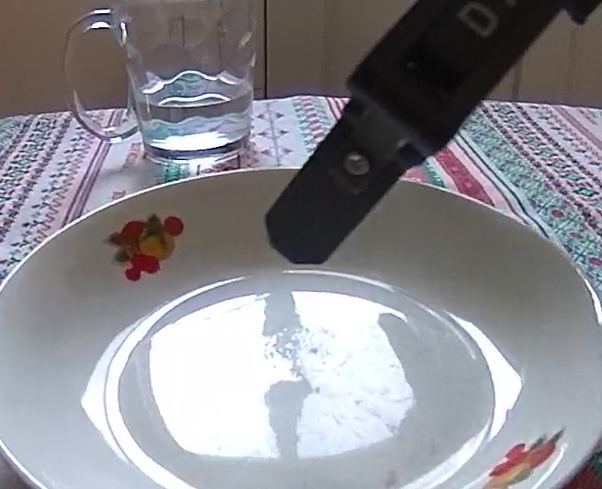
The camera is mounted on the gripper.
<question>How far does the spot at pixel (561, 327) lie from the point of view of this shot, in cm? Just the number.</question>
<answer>18</answer>
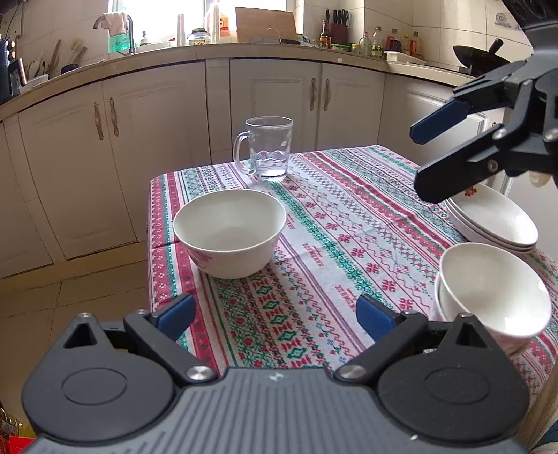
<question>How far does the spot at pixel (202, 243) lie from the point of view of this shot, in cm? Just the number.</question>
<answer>26</answer>
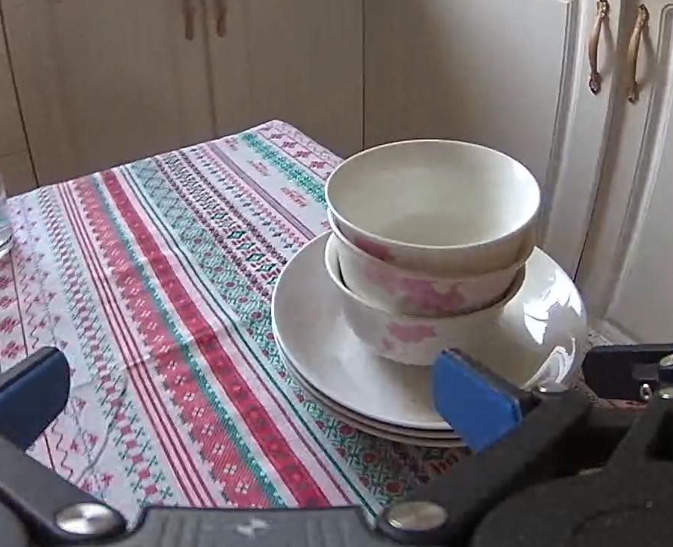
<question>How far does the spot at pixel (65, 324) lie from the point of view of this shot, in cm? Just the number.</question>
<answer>36</answer>
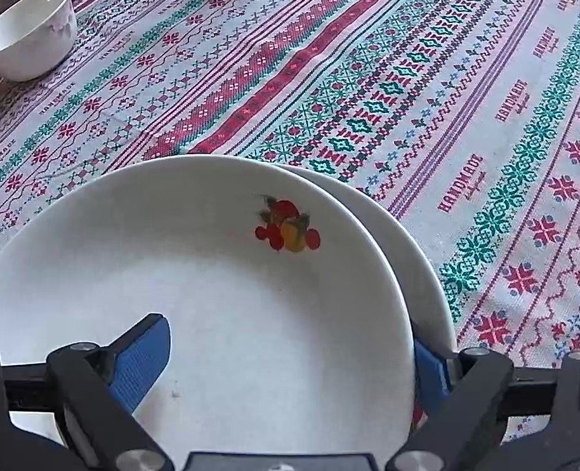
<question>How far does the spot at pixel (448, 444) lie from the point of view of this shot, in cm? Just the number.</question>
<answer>6</answer>
